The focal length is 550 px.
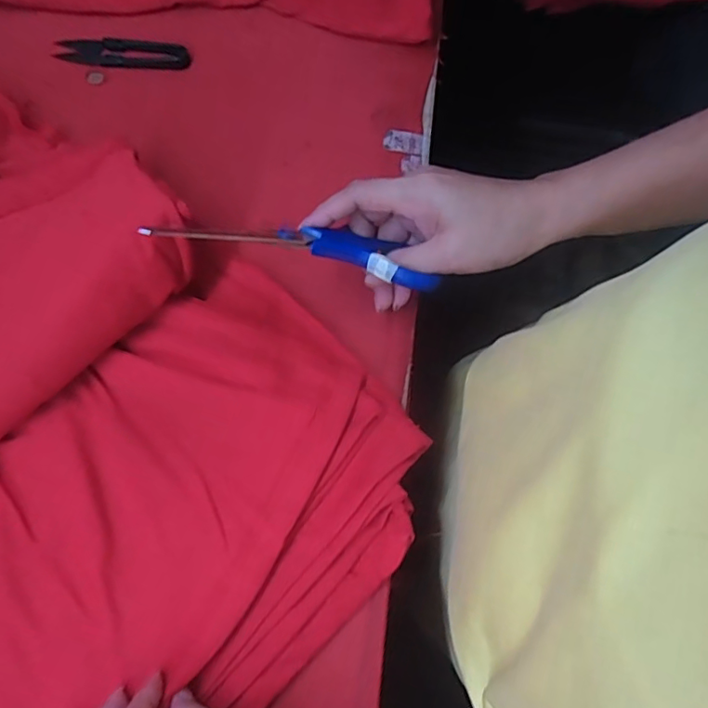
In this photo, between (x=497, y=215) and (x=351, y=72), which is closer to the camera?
(x=497, y=215)

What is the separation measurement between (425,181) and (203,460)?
0.691 ft

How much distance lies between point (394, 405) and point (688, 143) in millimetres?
234

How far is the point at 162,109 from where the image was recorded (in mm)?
427

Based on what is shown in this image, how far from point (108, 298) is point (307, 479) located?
159mm

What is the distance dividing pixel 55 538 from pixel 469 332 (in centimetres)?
39.7

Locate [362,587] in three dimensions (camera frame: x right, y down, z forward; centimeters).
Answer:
(0.6, 14.7, 34.3)

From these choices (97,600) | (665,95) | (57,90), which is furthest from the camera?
(665,95)

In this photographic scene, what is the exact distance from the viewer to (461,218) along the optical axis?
31.1 cm

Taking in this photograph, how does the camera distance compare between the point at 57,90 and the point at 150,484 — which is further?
the point at 57,90

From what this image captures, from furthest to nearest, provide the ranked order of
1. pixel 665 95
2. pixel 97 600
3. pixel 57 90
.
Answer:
pixel 665 95
pixel 57 90
pixel 97 600

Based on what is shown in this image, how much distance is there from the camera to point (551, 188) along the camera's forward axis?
32.5 cm

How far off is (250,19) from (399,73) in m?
0.131

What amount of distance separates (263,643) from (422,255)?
9.73 inches

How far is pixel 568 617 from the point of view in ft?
0.632

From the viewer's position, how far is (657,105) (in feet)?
2.570

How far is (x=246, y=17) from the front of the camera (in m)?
0.450

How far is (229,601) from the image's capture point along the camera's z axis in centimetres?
31.9

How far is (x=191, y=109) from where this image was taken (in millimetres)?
429

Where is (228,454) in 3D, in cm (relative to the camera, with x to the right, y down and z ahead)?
(-7.7, 6.2, 33.5)

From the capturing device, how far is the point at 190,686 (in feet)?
1.006

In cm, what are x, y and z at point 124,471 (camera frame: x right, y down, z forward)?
(-13.7, 7.0, 32.5)

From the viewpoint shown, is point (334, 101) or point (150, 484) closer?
point (150, 484)
